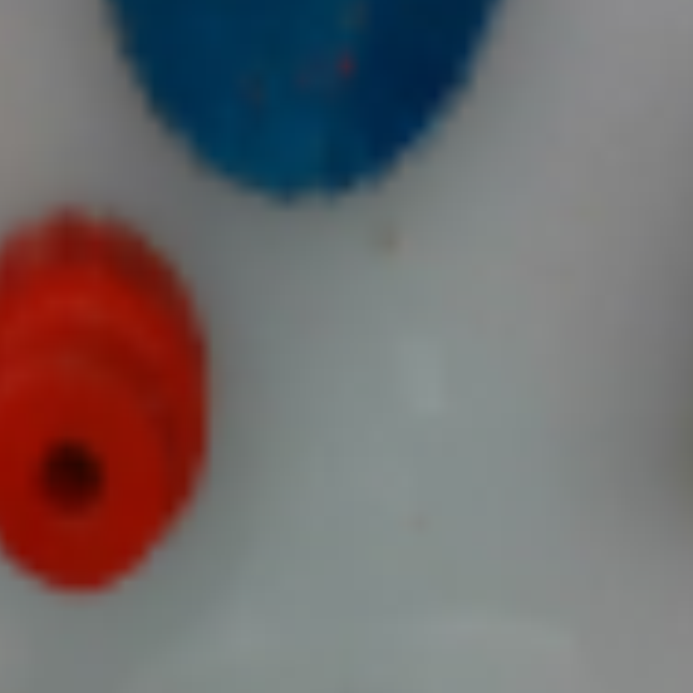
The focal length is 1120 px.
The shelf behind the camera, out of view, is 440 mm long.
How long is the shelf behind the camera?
The shelf is 440 mm long.
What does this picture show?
It is a blurry close-up of a red, rounded piece with a dark hole at the left and a blue piece with a finely toothed edge at the top, both against a pale grey surface.
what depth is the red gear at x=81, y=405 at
211 mm.
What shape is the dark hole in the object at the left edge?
The dark hole is round.
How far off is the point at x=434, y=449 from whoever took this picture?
258 mm.
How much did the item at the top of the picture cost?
I can't tell its price from a photo.
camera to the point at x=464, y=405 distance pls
255 mm.
